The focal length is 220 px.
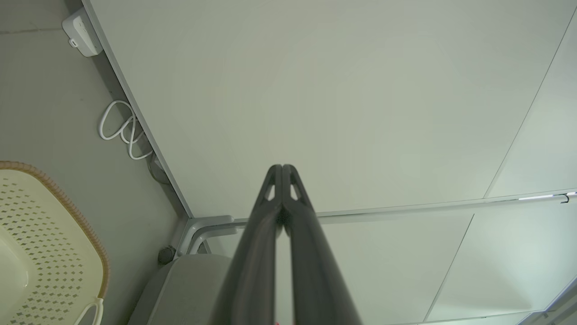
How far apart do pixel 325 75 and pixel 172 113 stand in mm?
445

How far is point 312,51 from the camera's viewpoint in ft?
1.802

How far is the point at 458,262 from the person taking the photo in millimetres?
1034

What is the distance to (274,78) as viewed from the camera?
58.7 centimetres

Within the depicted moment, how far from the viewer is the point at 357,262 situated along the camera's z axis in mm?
1067

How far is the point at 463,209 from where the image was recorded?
2.786 ft

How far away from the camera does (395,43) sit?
21.19 inches

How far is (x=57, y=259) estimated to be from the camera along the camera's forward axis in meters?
0.377

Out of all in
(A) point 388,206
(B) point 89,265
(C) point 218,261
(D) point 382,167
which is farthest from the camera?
(A) point 388,206

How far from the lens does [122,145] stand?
656 millimetres

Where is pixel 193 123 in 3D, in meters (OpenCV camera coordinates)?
(-0.278, -0.092, 0.656)

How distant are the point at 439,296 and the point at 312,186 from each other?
1135mm

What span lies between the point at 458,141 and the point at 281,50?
2.026 ft

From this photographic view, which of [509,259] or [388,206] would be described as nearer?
[388,206]

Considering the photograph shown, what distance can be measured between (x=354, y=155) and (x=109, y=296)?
0.793m

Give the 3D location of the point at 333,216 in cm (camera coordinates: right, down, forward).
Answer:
(18.8, 25.0, 89.2)

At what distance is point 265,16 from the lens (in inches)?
19.96

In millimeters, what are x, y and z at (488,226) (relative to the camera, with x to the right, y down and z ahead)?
(843, 300, 891)

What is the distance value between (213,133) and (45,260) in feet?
1.479

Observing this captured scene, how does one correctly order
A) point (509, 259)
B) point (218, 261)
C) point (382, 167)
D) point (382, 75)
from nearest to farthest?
point (382, 75) → point (218, 261) → point (382, 167) → point (509, 259)

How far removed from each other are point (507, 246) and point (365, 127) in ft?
3.217

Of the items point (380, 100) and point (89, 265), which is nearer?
point (89, 265)

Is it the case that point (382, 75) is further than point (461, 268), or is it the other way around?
point (461, 268)
